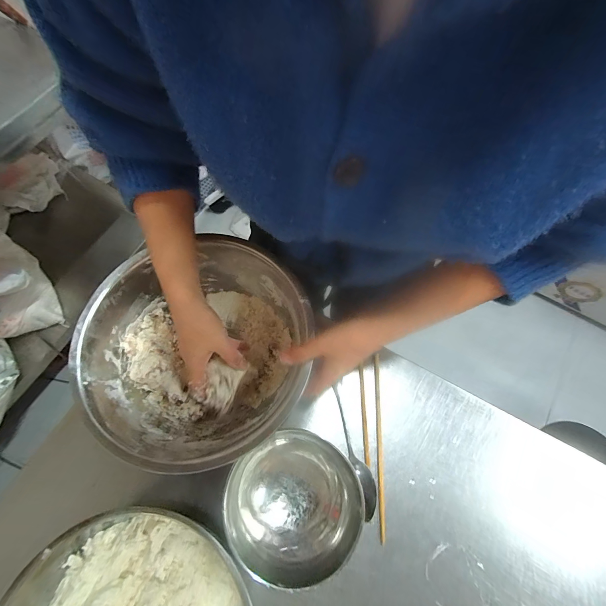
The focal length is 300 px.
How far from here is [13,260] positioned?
0.934 m

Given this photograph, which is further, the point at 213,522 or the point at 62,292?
the point at 62,292

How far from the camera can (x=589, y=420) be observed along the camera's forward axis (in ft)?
3.679

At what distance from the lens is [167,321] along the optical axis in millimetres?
426

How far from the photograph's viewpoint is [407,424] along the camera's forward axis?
418mm

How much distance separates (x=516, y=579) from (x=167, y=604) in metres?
0.406

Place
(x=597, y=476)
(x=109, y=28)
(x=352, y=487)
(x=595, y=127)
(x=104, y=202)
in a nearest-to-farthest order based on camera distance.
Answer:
(x=595, y=127) < (x=109, y=28) < (x=352, y=487) < (x=597, y=476) < (x=104, y=202)

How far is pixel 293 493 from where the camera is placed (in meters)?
0.377

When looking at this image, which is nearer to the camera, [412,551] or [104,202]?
[412,551]

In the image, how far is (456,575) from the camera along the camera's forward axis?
35.9 cm

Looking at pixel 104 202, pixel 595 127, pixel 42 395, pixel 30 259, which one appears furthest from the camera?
pixel 104 202

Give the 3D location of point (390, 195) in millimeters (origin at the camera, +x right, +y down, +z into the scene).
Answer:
(54, -67, 182)

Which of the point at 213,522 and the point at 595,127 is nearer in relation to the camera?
the point at 595,127

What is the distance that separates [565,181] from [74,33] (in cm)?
31.7

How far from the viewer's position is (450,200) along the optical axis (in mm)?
168

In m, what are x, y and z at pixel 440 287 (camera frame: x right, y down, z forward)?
(0.132, -0.015, 0.285)

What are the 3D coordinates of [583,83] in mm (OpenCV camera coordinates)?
(111, -86, 116)

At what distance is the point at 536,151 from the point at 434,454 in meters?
0.392

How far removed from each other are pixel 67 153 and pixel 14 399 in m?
1.032

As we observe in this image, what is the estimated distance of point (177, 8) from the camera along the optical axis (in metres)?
0.150

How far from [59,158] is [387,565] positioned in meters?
1.750

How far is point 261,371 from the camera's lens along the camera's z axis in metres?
0.423

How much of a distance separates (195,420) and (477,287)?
375mm
